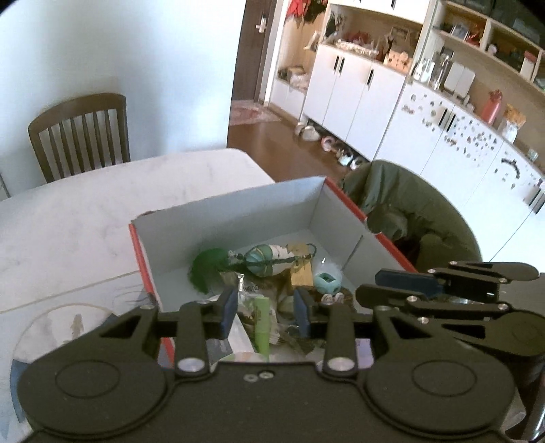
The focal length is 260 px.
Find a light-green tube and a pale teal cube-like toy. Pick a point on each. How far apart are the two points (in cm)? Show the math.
Light-green tube: pixel (261, 318), depth ≈ 27.2 cm
Pale teal cube-like toy: pixel (324, 283), depth ≈ 30.9 cm
Gap across the image ≈ 8.4 cm
Depth gap = 30.9 − 27.2 = 3.7 cm
Total distance = √(gap across the image² + depth gap²) = √(8.4² + 3.7²) = 9.2 cm
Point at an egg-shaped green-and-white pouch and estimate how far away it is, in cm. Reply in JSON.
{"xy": [264, 261], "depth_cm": 29.5}
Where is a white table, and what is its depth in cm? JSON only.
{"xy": [102, 191], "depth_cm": 42.2}
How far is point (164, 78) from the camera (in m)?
0.935
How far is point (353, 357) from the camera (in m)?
0.062
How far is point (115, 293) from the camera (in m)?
0.297
